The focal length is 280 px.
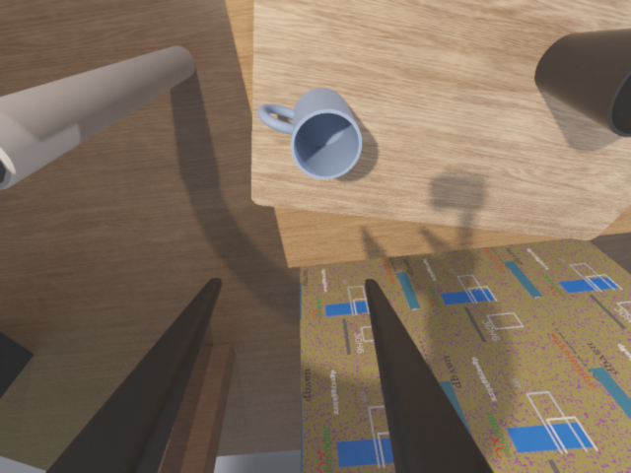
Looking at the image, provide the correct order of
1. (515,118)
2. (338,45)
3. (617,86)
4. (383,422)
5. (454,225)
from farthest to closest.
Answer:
(383,422)
(454,225)
(515,118)
(338,45)
(617,86)

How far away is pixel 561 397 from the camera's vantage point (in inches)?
19.76

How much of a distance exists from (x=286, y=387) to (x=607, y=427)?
7.939 ft

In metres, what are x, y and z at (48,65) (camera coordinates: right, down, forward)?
(-0.866, -0.555, 0.902)

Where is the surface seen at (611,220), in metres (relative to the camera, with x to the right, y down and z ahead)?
(0.485, -0.027, 0.455)

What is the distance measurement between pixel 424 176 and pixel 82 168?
4.390 ft

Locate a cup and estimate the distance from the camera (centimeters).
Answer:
(591, 76), 24.3 centimeters

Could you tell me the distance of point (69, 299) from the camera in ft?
5.33

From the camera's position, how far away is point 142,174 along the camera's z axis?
1156mm

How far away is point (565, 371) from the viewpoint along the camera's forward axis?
1.755ft

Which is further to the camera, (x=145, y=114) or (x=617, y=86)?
(x=145, y=114)

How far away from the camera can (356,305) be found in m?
0.70

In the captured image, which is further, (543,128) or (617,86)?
(543,128)

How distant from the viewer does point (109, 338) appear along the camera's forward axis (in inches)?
74.75

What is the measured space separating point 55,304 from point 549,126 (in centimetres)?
232.2

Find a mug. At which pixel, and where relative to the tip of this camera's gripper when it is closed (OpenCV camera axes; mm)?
(319, 134), offset (15, -145, 225)

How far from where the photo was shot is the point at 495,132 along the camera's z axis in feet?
1.16

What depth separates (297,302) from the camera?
5.689 ft

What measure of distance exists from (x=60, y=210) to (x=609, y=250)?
2822 mm
